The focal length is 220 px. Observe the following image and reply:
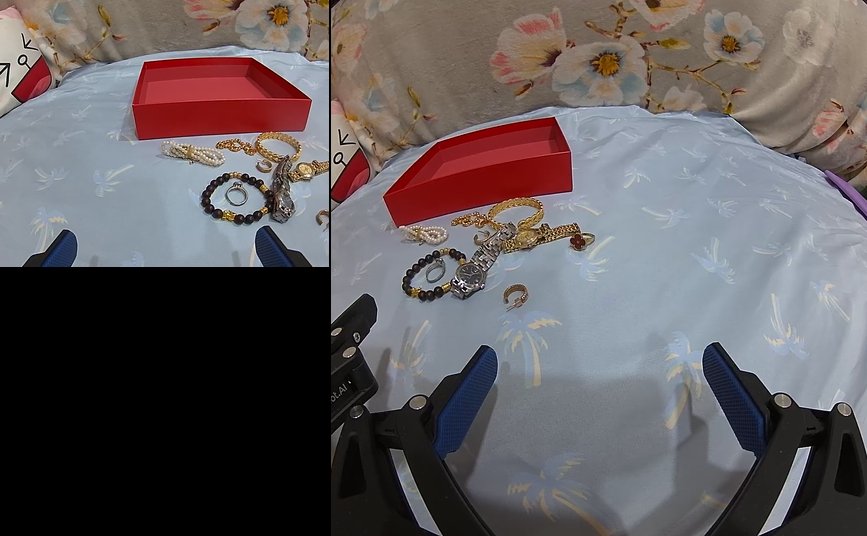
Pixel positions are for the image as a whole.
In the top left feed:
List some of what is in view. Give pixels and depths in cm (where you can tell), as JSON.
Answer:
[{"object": "silver ring", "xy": [237, 196]}, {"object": "gold hoop earring", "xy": [324, 218]}, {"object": "pearl bracelet", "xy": [193, 153]}, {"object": "empty red box", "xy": [222, 115], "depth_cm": 26.5}]

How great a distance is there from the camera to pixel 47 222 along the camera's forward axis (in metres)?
0.17

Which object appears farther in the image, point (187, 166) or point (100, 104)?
point (100, 104)

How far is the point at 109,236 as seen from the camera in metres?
0.16

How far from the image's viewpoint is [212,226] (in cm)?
16.2

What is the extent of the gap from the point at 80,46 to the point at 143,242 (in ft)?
2.04

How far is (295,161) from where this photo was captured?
0.728ft

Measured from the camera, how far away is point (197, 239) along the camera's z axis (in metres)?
0.15

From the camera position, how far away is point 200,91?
0.41 meters

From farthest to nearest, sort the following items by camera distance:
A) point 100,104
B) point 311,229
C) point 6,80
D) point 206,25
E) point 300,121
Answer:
point 206,25
point 6,80
point 100,104
point 300,121
point 311,229

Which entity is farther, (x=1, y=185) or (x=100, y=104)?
(x=100, y=104)

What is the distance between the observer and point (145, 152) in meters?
0.26

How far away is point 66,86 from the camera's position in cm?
50.1

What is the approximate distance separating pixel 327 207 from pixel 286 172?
58 mm

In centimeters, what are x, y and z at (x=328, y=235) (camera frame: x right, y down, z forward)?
(14.1, 8.0, 13.4)

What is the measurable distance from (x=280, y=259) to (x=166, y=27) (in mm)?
604

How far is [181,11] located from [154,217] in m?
0.54

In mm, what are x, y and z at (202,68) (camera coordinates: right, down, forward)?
(81, -144, 467)
